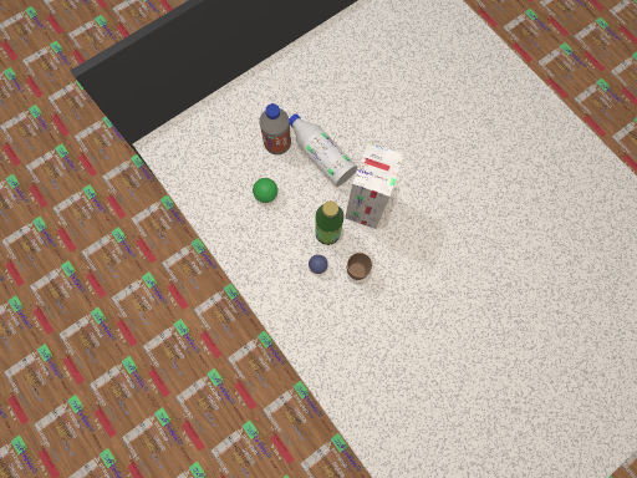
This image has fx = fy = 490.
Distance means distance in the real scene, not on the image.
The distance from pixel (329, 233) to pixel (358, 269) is 13 cm.
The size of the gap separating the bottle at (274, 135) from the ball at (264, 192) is 7 cm.
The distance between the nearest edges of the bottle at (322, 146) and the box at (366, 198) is 2 cm.
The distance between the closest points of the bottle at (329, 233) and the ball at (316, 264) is 3 cm.
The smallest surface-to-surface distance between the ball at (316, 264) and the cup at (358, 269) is 4 cm.
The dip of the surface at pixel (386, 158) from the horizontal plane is 0 deg.
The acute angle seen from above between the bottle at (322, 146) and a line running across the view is 49 deg.
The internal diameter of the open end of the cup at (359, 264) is 5 cm.
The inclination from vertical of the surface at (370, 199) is 0 deg.
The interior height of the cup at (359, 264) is 7 cm.
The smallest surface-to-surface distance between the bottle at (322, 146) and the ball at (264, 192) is 10 cm.
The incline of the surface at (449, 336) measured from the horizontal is 0 deg.
